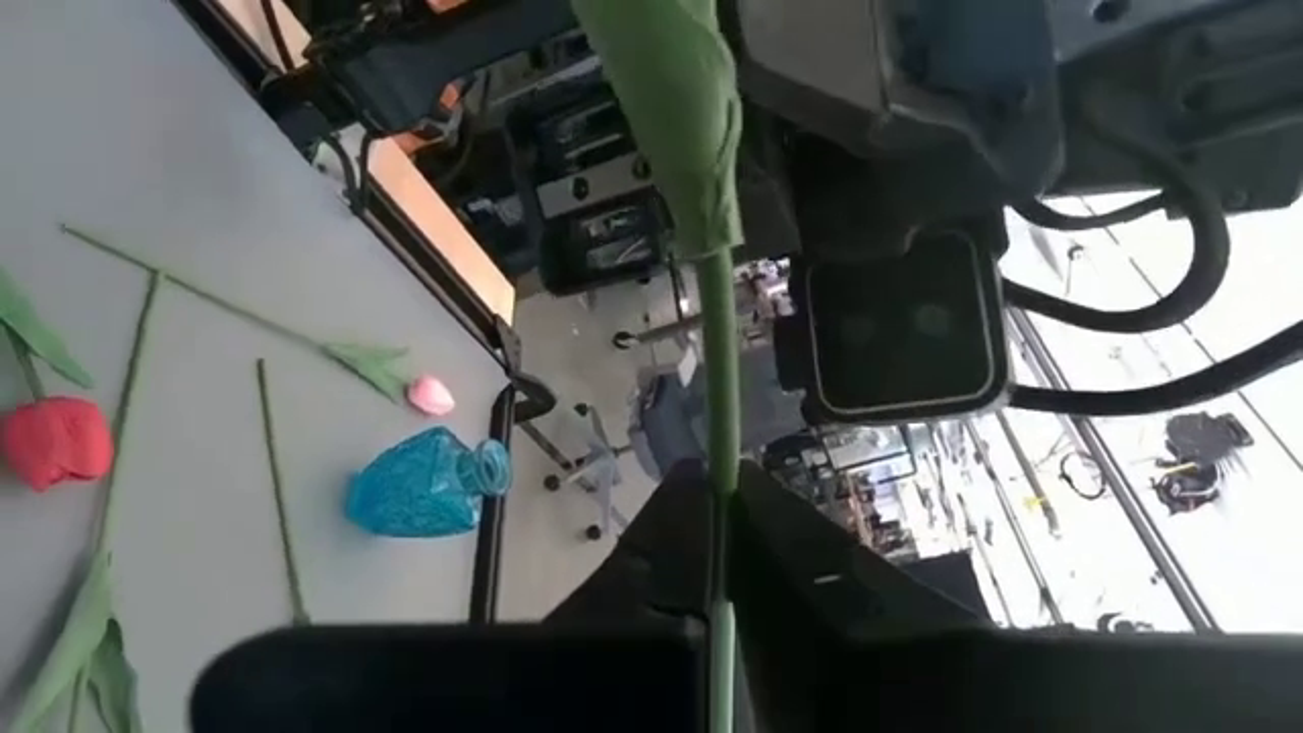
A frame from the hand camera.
Which edge of the photo, right or left, is the blue vase farther from?
Answer: right
If this photo were placed immediately to the right of another photo, would the blue vase be closer to the join than to this photo's outer edge?
Answer: yes
